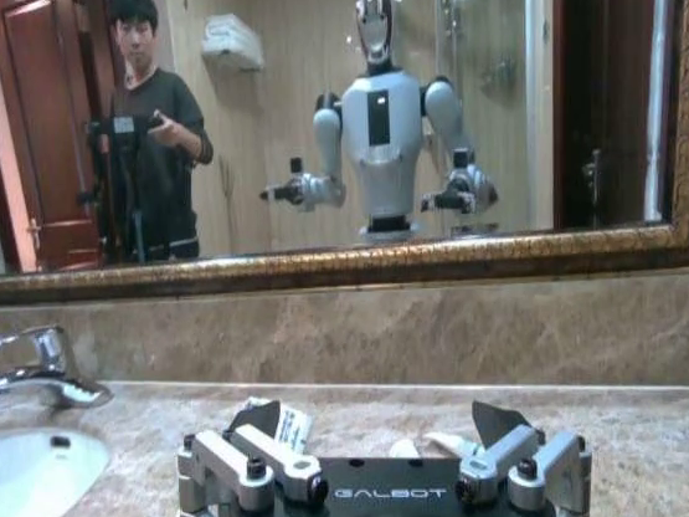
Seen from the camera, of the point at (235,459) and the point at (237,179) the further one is the point at (237,179).
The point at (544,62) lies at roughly 6 feet from the camera.
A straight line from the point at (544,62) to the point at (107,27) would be 7 feet long.
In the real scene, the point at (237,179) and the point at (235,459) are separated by 10 feet, point to point.
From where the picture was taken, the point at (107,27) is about 7 feet away.
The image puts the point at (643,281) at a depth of 2 feet.
